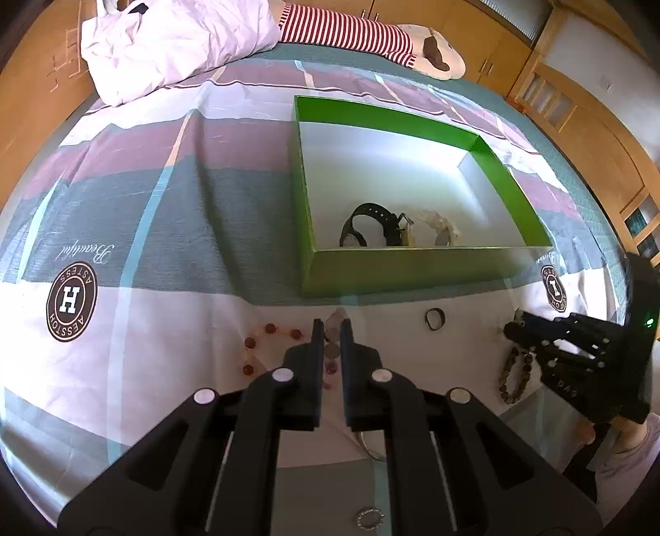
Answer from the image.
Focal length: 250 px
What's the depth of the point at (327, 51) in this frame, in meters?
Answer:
0.633 meters
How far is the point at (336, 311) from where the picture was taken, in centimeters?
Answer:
20.1 centimeters
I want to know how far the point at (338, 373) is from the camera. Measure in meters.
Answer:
0.176 meters
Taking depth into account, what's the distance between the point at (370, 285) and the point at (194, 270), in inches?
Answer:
5.8 inches
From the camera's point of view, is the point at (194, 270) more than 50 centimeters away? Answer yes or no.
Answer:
no
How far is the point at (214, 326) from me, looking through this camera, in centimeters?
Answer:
17.4 centimeters
